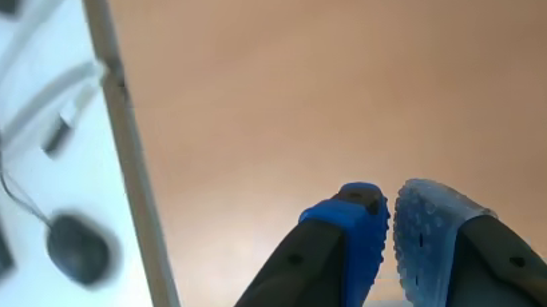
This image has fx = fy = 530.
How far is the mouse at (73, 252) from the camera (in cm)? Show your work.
Physical span ~ 6.0 cm
Edge pixels: (58, 268), (97, 229)
Span in the image = sqrt((97 - 58)**2 + (268 - 229)**2) = 55 px
Distance from the camera = focal length * physical span / span in the image = 530 * 6.0 / 55 = 57.8 cm
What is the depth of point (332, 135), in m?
0.474
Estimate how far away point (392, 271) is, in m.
0.452
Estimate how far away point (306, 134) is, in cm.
48.5
